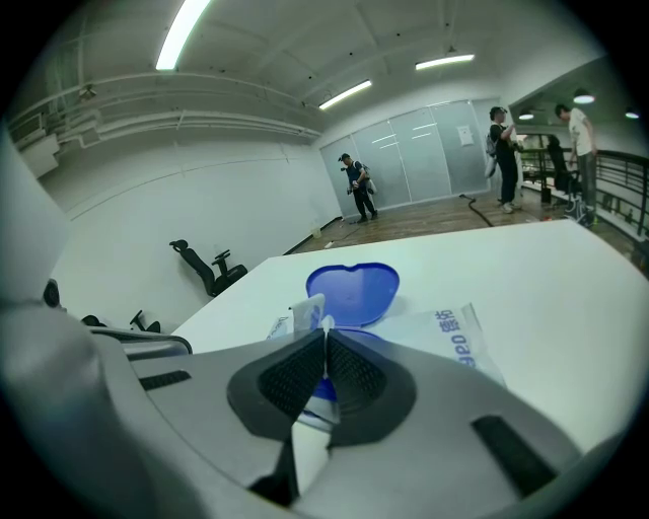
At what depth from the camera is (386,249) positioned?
0.958 ft

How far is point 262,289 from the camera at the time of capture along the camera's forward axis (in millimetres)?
338

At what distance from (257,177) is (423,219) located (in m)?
3.225

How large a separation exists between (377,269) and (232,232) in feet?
8.765

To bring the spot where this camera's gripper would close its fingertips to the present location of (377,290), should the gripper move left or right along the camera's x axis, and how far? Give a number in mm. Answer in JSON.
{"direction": "right", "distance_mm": 63}

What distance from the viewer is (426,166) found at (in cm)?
301.7

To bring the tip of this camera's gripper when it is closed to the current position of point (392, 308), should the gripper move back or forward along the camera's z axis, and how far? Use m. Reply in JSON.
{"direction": "forward", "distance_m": 0.056}

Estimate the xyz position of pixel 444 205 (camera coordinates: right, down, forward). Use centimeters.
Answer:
(253.2, -111.4, 268.2)

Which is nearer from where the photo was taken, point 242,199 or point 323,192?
point 242,199

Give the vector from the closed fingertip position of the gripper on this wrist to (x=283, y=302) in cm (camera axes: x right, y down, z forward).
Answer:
(-6.7, 2.6, 15.2)

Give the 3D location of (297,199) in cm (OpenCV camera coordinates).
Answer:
(-67.6, -141.3, 353.4)

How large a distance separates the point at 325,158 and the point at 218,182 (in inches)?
128.57

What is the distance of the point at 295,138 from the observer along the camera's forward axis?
11.913 feet

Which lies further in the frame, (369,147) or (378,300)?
(369,147)

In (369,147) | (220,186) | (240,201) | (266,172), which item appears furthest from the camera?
(369,147)

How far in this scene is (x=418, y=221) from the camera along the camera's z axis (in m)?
2.367

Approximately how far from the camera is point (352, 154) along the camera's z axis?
376.2 centimetres

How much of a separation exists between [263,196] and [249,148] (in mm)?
1087

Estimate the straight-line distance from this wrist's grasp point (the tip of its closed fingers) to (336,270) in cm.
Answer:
9.5

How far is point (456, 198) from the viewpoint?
9.272 feet

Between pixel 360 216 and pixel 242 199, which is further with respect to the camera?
pixel 360 216

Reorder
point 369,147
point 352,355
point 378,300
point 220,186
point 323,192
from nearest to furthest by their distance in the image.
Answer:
1. point 352,355
2. point 378,300
3. point 220,186
4. point 369,147
5. point 323,192

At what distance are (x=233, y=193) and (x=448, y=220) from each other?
3564mm

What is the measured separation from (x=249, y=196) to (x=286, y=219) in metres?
0.910

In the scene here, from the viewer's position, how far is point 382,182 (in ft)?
12.265

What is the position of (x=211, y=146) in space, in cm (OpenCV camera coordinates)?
(-197.4, -192.4, 192.9)

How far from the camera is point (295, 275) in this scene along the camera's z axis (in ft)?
1.126
